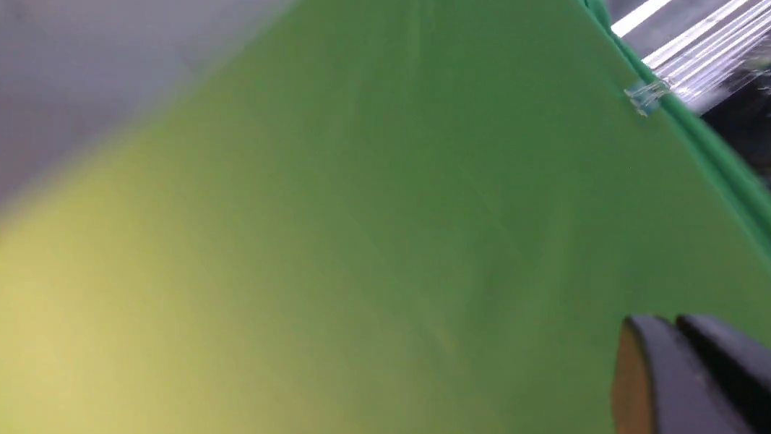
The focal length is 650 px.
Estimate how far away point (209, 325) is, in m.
0.730
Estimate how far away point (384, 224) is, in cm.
69.9
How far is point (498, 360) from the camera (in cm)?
67.8
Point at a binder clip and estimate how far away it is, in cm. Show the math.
Location: (644, 94)
Opposite edges: (633, 105), (664, 81)
Apparent size = sqrt((664 - 633)^2 + (105 - 81)^2) = 39 px
True size: about 3.9 cm
Distance from the camera = focal length * true size / apparent size = 650 * 3.9 / 39 = 65.0 cm
